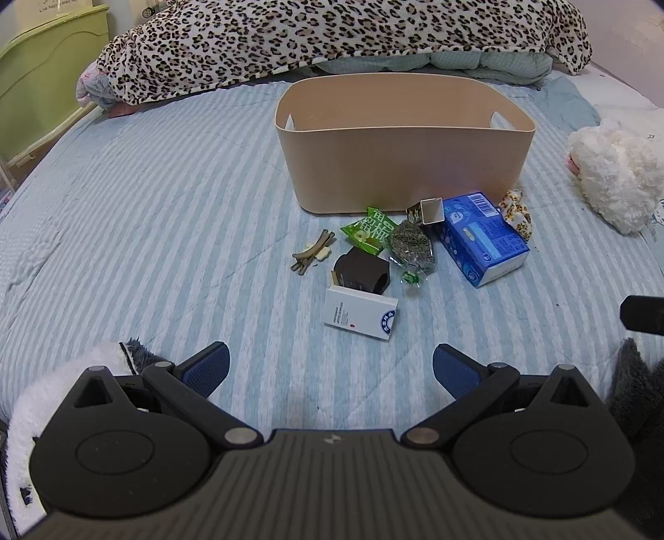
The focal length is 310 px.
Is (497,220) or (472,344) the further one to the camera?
(497,220)

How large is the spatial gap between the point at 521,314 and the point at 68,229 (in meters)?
0.66

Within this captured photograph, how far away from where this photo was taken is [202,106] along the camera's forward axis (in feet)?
2.06

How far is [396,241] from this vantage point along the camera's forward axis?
0.929ft

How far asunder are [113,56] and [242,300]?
0.90 metres

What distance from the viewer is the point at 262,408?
0.741 ft

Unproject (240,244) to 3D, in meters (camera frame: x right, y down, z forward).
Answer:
(-0.104, -0.029, 0.335)

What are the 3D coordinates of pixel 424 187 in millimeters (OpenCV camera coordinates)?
(97, -88, 314)

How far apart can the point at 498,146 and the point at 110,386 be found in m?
0.35

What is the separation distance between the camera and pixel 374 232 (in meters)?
0.32

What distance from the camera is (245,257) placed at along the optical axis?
32.3 centimetres

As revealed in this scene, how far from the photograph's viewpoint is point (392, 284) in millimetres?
289

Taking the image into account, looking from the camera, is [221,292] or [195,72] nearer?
[221,292]

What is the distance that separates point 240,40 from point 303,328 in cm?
70.7

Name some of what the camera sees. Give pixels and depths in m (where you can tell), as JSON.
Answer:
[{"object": "green snack packet", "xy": [369, 234], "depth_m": 0.320}, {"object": "brown hair clip", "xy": [311, 258], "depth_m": 0.311}, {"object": "floral scrunchie", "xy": [517, 214], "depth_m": 0.268}, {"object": "leopard-print blanket", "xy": [332, 37], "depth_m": 0.579}, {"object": "small metal square tube", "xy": [429, 212], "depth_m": 0.287}, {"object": "white fluffy plush", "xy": [613, 175]}]

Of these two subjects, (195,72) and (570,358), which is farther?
(195,72)

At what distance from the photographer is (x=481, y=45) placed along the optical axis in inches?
21.77

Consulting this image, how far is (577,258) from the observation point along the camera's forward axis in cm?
28.7
